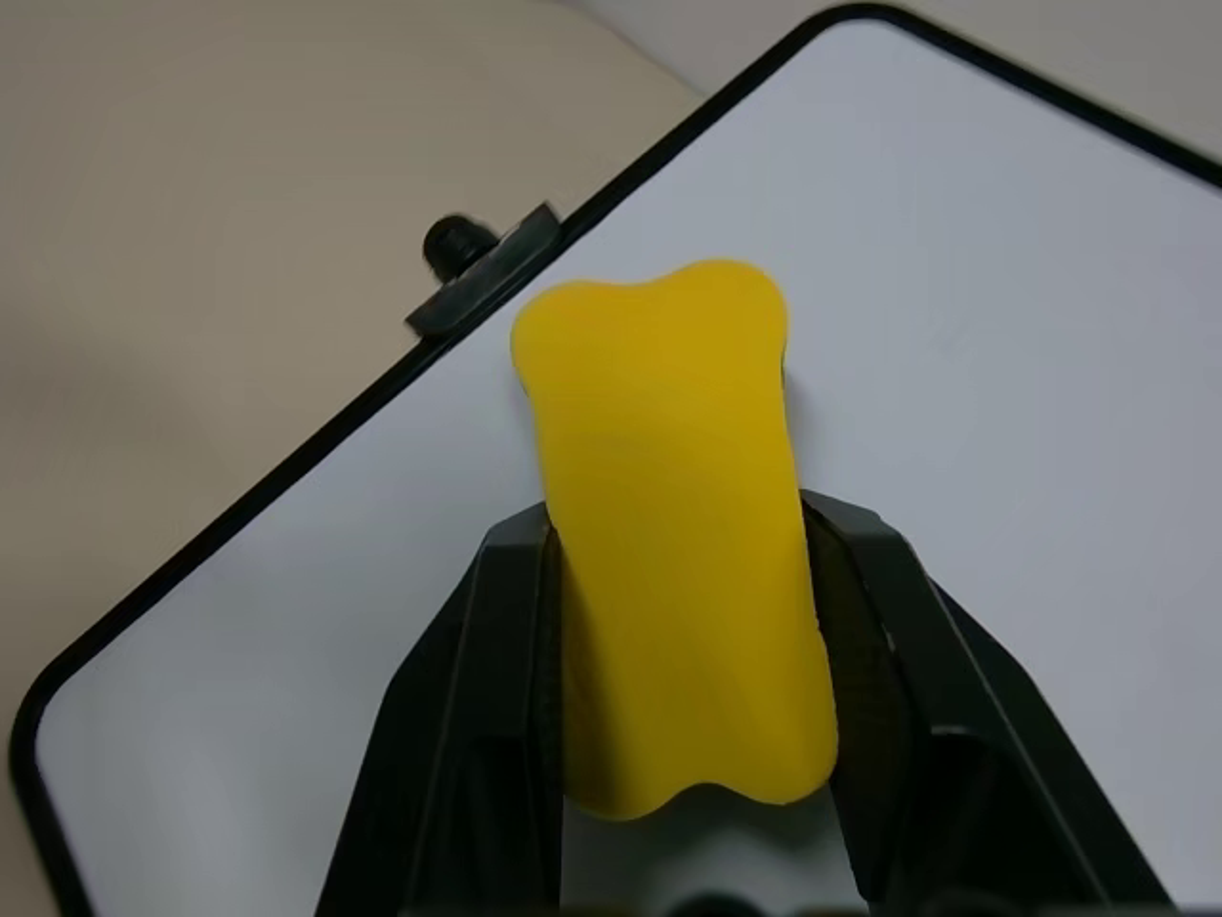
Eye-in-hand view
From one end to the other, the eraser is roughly 0.062 metres.
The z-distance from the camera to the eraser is 0.085 metres.
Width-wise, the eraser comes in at 0.028 metres.
